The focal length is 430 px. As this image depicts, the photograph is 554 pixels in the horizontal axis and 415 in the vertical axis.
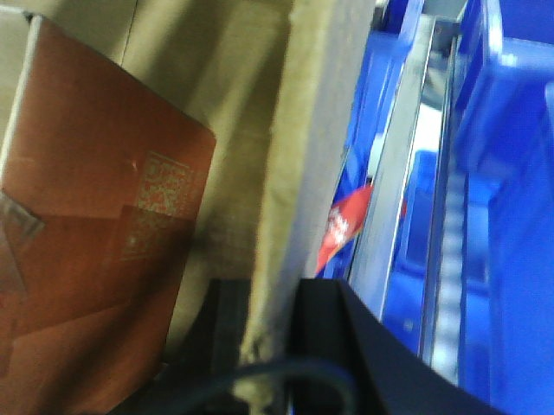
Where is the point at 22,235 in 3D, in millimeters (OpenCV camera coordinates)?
(-82, 14, 140)

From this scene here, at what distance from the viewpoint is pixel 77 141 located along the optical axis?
0.15m

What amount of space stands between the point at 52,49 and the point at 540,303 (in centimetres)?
35.1

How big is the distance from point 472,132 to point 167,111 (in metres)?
0.40

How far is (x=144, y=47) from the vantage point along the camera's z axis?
0.30m

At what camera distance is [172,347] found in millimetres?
273

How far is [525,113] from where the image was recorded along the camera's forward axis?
1.459 feet

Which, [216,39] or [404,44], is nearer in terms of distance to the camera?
[216,39]

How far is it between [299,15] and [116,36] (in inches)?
10.46

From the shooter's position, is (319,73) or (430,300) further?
(430,300)

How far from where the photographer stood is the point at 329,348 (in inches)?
3.35

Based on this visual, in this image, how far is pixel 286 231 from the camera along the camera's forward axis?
7.7cm

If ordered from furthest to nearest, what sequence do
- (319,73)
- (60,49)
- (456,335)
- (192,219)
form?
(456,335), (192,219), (60,49), (319,73)

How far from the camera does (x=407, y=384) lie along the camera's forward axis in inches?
2.71

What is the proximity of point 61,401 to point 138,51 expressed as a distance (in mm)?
221

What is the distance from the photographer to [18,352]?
0.15m

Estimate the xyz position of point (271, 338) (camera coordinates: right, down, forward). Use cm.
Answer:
(-0.1, 2.7, 8.0)

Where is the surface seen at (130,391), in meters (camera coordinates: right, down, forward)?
(-0.081, 0.110, 0.239)

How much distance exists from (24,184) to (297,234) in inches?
3.75

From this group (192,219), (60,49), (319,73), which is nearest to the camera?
(319,73)

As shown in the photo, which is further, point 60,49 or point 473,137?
point 473,137

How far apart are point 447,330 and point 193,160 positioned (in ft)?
1.04

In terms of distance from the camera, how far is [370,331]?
8.5cm
